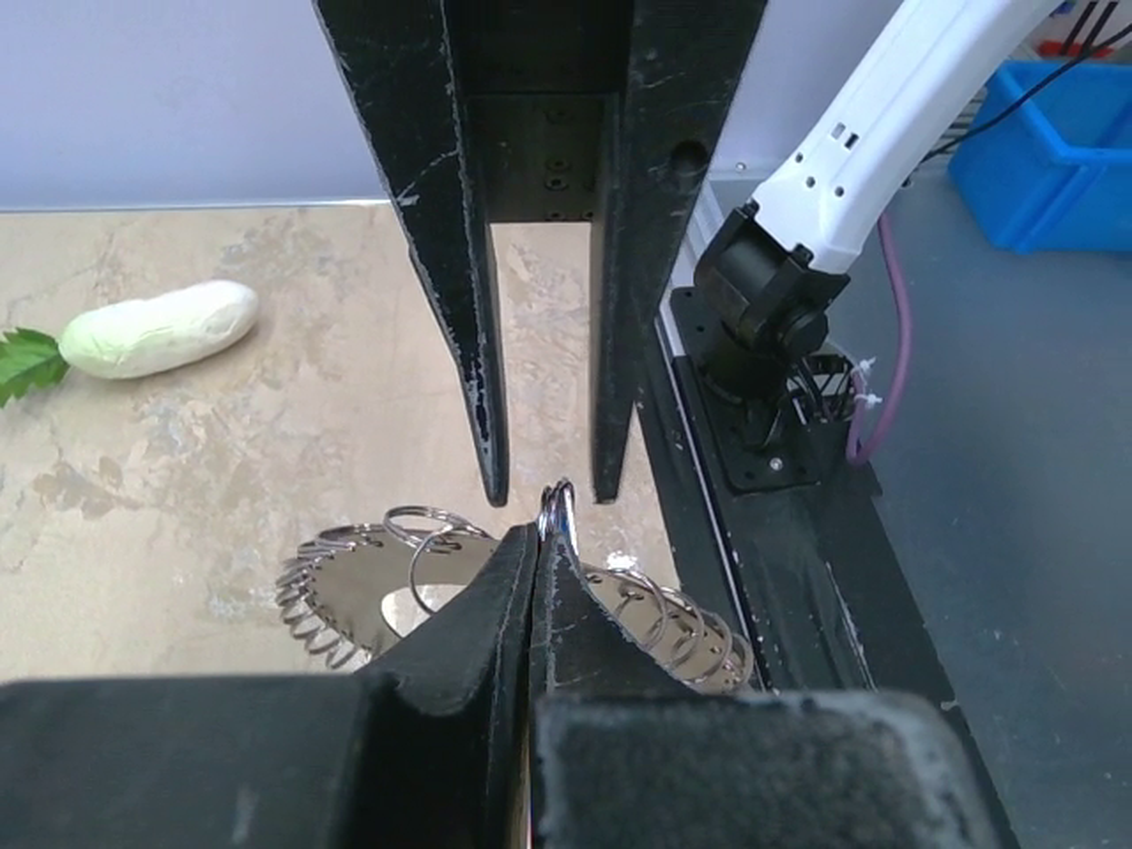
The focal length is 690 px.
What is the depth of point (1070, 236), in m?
0.652
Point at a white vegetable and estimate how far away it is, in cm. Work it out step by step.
Location: (124, 340)
Opposite edges: (152, 298), (169, 369)
Size in pixels = √((169 - 152)² + (369 - 298)²) = 73 px
Actual size ≈ 5.0 cm
Distance from the camera = focal length · actual size / size in pixels = 690 · 5.0 / 73 = 47.3 cm
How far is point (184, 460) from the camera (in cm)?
46.9
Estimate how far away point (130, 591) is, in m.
0.415
